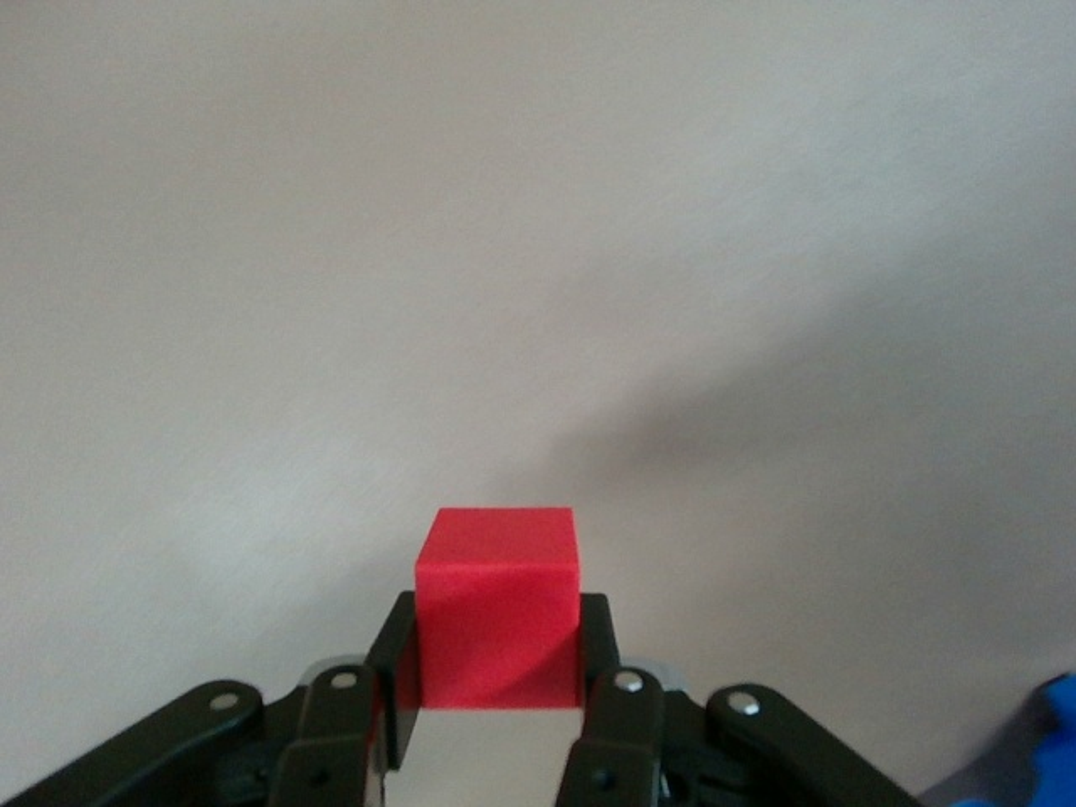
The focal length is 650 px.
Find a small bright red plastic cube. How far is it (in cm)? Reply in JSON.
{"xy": [498, 609], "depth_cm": 13.5}
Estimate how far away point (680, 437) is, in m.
0.28
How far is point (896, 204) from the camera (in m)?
0.28
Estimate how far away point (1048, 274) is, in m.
0.28
